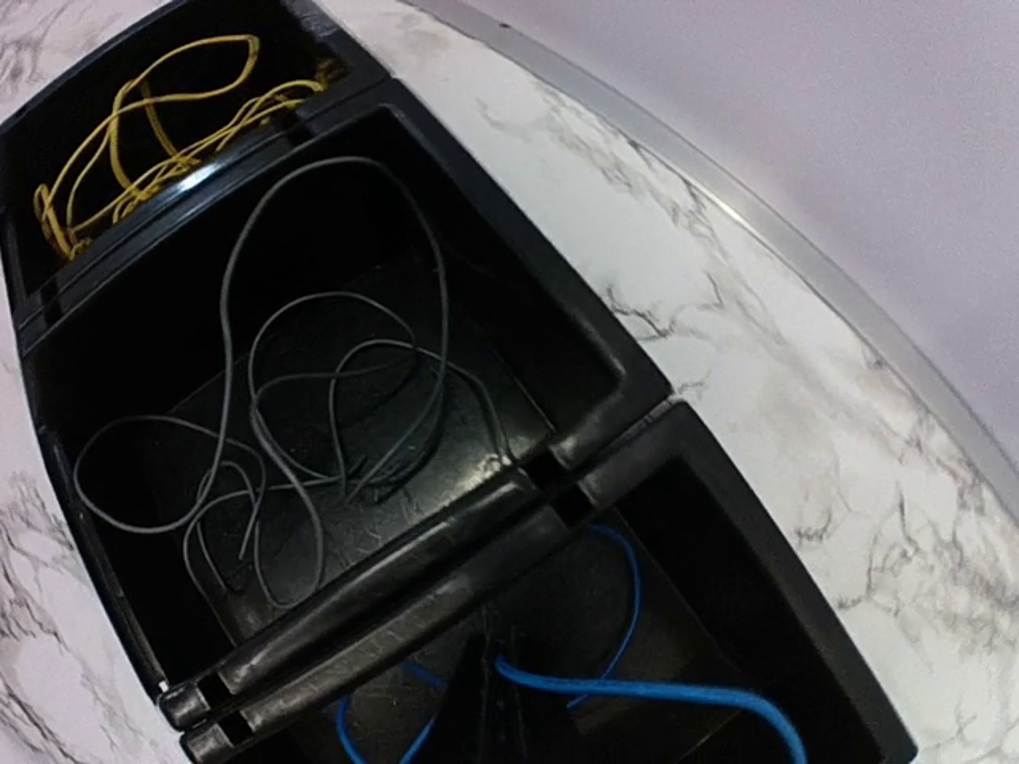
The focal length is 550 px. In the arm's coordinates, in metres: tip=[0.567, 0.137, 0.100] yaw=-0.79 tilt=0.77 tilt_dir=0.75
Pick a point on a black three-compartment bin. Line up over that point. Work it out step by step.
Black three-compartment bin: pixel (518, 420)
Where the gripper would land: (492, 612)
Error right in the image ≈ 0.010 m
Error up in the image ≈ 0.066 m
Image right, in the arm's axes = (cos(yaw), sin(yaw)) = (cos(-0.79), sin(-0.79)) = (0.704, -0.710)
Image up, in the arm's axes = (-sin(yaw), cos(yaw)) = (0.710, 0.704)
Move = error right × image right + error up × image up = 0.010 × (0.704, -0.710) + 0.066 × (0.710, 0.704) = (0.054, 0.039) m
New position = tip + move = (0.567, 0.137) + (0.054, 0.039) = (0.621, 0.176) m
Length of the move = √(0.054² + 0.039²) = 0.067 m
Already lined up (within 0.02 m)? 0.067 ≥ 0.02, so no
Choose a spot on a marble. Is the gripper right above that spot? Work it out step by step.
Marble: pixel (908, 541)
Where the gripper would land: (492, 612)
Error right in the image ≈ 0.178 m
Error up in the image ≈ 0.009 m
Image right, in the arm's axes = (cos(yaw), sin(yaw)) = (cos(-0.79), sin(-0.79)) = (0.704, -0.710)
Image up, in the arm's axes = (-sin(yaw), cos(yaw)) = (0.710, 0.704)
Move = error right × image right + error up × image up = 0.178 × (0.704, -0.710) + 0.009 × (0.710, 0.704) = (0.132, -0.120) m
New position = tip + move = (0.567, 0.137) + (0.132, -0.120) = (0.699, 0.017) m
Length of the move = √(0.132² + (-0.120)²) = 0.178 m
Lined up (within 0.02 m)? 0.178 ≥ 0.02, so no
